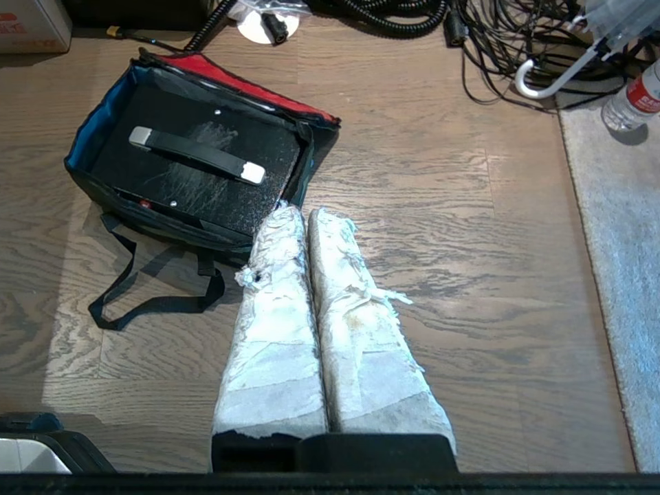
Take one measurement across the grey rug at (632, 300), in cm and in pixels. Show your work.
Physical size ≈ 48.6 cm
Endpoints: (632, 134), (632, 443)
Apparent size = 443 - 134 = 309 px
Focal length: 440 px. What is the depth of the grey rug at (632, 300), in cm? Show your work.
Depth = focal length · physical size / apparent size = 440 · 48.6 / 309 = 69.2 cm
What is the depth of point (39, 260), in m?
0.69
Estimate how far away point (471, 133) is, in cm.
73.7
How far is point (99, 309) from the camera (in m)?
0.66
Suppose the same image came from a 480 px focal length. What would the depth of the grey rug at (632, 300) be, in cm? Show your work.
Depth = focal length · physical size / apparent size = 480 · 48.6 / 309 = 75.5 cm
